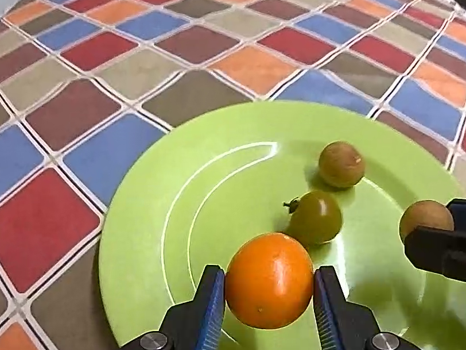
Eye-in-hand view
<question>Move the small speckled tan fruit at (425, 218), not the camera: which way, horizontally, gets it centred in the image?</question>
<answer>Left</answer>
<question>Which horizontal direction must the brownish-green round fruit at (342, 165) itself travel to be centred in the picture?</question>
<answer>Left</answer>
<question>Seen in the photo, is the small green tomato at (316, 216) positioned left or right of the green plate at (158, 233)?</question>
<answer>Right</answer>
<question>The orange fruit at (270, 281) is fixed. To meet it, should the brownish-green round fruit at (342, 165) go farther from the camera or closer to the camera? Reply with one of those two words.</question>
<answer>Closer</answer>
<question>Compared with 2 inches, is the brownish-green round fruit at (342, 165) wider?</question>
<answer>No</answer>
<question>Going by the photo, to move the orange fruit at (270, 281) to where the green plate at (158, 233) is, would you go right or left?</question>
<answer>Left</answer>
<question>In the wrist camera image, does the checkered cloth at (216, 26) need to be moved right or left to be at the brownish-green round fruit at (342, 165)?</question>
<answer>Right</answer>
